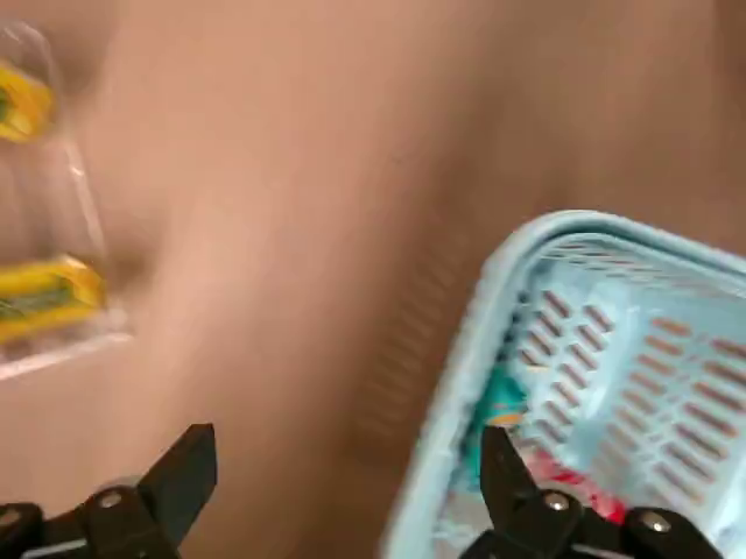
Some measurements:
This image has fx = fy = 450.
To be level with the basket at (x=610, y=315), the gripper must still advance 29.4 cm.
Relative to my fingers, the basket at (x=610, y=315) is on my right.
